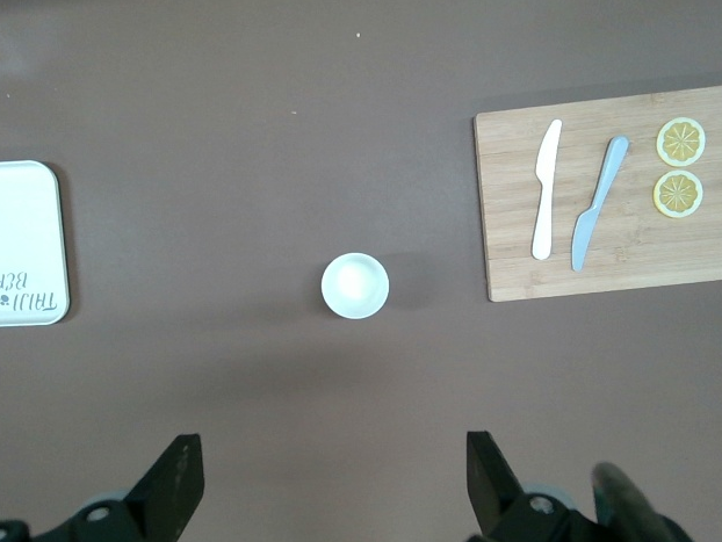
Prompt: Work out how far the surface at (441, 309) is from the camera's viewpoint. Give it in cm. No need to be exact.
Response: 59 cm

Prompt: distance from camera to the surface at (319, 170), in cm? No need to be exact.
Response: 59 cm

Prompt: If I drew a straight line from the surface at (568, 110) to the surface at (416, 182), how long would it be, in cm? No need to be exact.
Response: 21 cm

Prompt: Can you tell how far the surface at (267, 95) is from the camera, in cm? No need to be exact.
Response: 58 cm

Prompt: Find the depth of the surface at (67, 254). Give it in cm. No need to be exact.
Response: 61 cm

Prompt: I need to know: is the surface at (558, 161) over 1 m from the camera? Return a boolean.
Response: False

